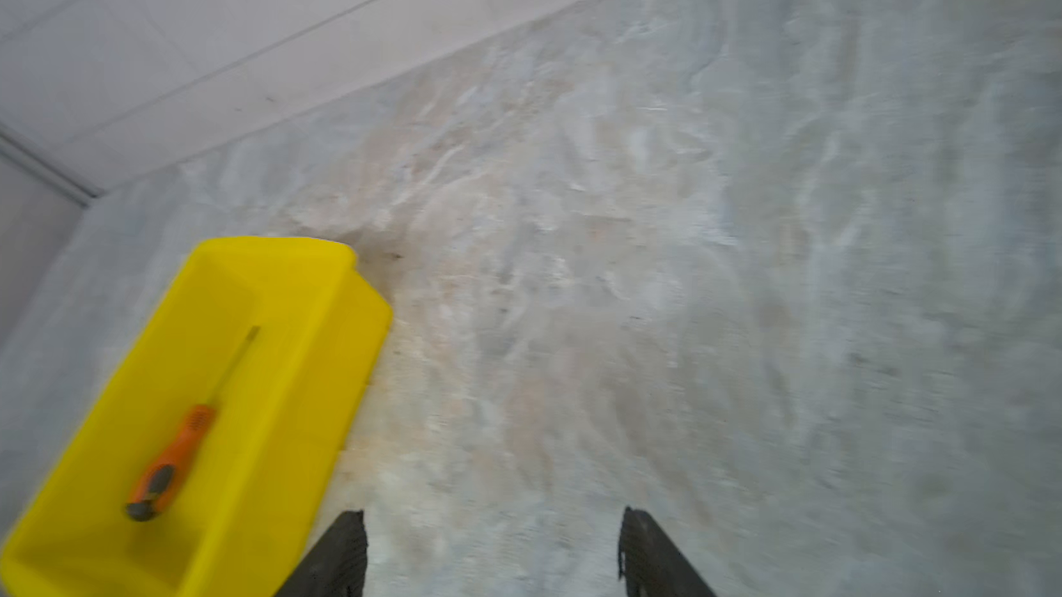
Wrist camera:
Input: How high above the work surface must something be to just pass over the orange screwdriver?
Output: 1.2 inches
